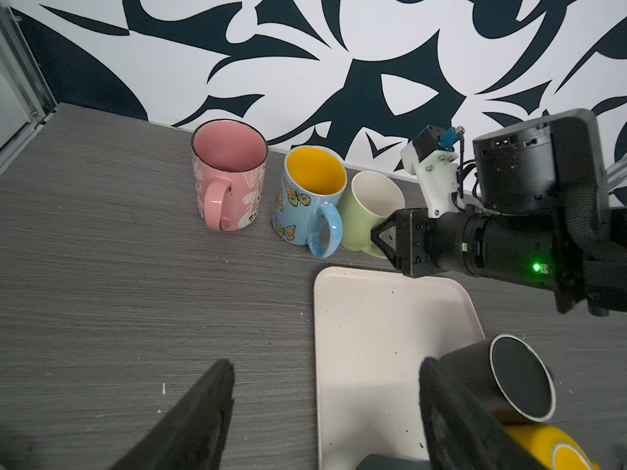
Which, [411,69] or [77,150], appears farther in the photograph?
[411,69]

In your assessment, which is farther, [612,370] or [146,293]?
[612,370]

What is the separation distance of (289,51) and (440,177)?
1.014 feet

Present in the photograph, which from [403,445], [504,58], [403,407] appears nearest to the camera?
[403,445]

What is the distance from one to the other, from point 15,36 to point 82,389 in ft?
1.505

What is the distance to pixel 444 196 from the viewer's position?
269 millimetres

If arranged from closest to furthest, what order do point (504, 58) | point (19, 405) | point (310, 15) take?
point (19, 405) → point (310, 15) → point (504, 58)

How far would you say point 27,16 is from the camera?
1.213ft

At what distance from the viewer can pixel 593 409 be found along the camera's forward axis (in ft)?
1.305

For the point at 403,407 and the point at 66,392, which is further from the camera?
the point at 403,407

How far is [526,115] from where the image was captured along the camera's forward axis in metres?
0.507

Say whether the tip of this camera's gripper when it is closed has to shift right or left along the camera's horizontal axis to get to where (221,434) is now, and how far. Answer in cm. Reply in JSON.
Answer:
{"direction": "left", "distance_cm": 3.3}

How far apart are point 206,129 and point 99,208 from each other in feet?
0.584

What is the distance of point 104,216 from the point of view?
35.2 cm

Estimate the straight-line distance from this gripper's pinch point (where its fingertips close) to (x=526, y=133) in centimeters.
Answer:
18.7

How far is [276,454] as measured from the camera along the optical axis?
0.895ft

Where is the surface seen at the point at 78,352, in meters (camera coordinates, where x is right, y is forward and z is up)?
(-0.232, 0.275, -0.108)

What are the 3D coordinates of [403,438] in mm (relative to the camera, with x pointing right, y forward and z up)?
(105, 307, -218)

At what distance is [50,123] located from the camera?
0.403m

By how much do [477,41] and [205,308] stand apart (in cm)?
55.2

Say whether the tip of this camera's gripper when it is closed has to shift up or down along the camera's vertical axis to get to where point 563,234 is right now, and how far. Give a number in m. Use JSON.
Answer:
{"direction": "up", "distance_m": 0.048}

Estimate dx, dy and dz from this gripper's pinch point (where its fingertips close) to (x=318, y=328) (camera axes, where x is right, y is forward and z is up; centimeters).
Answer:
(0.5, 25.1, -6.5)

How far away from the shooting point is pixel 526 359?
295 millimetres

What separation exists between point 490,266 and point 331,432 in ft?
0.754

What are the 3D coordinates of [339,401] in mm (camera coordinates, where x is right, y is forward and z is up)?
(31, 309, -179)

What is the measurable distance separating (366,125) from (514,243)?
1.256ft

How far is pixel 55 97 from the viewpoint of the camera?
456 millimetres
